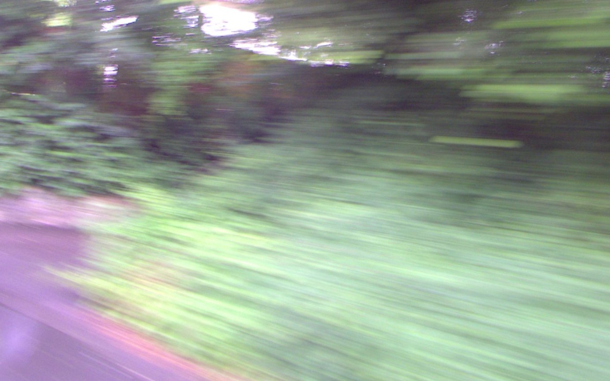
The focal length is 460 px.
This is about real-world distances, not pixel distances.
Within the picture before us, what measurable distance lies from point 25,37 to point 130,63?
3.24m

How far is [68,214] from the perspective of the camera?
290 inches

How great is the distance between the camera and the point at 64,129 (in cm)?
726

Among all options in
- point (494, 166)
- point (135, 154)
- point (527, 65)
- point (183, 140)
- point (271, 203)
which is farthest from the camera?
point (183, 140)

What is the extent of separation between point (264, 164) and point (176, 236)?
1.29 metres

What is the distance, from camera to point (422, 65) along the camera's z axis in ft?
11.7

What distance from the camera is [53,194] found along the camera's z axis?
7.33m

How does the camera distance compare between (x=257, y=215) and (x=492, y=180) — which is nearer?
(x=492, y=180)

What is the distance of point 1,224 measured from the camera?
23.3 ft

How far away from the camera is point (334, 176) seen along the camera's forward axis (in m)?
4.98

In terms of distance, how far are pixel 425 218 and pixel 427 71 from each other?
1.29 meters

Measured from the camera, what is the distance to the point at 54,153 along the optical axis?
6872mm

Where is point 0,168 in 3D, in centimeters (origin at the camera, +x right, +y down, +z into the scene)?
(-465, -32, 677)

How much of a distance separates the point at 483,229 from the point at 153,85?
5.50 metres

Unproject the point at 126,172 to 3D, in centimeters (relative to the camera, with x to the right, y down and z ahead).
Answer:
(-303, -30, 767)

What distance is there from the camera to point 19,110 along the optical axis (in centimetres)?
714

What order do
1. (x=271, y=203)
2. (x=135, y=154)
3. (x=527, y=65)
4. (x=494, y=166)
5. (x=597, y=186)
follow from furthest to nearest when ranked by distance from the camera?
(x=135, y=154)
(x=271, y=203)
(x=494, y=166)
(x=597, y=186)
(x=527, y=65)

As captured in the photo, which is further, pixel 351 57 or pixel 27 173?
pixel 27 173

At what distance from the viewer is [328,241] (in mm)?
3815

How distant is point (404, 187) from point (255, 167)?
2098mm

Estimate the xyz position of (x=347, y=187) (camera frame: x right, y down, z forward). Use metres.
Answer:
(0.41, -0.03, 4.53)

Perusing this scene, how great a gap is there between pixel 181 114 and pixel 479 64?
6.75 m

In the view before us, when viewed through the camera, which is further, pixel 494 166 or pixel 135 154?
pixel 135 154
